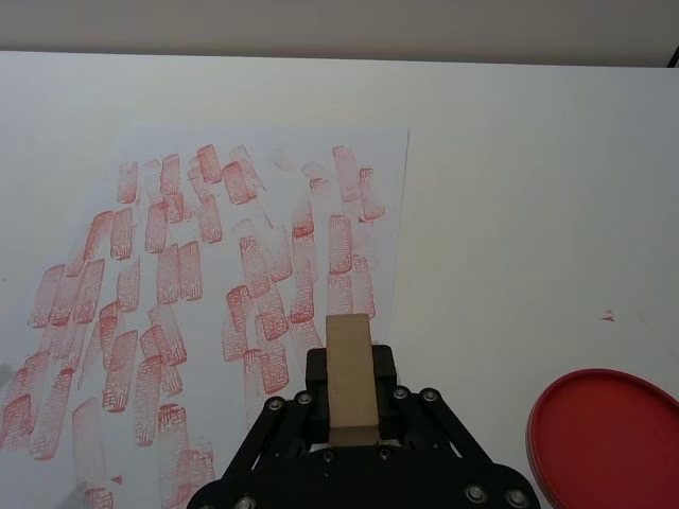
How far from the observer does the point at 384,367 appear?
15.9cm

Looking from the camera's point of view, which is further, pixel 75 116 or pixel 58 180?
pixel 75 116

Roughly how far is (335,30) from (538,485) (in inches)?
13.00

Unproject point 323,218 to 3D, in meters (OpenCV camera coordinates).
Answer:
(-0.009, -0.021, 0.243)

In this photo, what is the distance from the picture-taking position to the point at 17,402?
19.6 cm

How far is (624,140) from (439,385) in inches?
7.73

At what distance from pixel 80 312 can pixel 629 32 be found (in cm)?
39.3

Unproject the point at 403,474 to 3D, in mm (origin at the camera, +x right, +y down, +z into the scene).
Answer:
(18, 60, 113)

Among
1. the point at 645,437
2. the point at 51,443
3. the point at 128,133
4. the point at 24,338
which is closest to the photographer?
the point at 645,437

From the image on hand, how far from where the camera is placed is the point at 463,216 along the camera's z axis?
235 mm

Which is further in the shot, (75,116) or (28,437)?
(75,116)

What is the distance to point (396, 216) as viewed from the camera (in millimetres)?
239

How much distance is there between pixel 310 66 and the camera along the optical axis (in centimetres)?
33.2

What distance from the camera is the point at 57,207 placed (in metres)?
0.268

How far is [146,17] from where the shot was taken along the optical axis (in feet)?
1.183

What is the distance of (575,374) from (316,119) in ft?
0.722

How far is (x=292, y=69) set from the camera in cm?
33.1

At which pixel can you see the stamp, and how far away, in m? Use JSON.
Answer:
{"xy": [349, 375], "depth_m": 0.156}
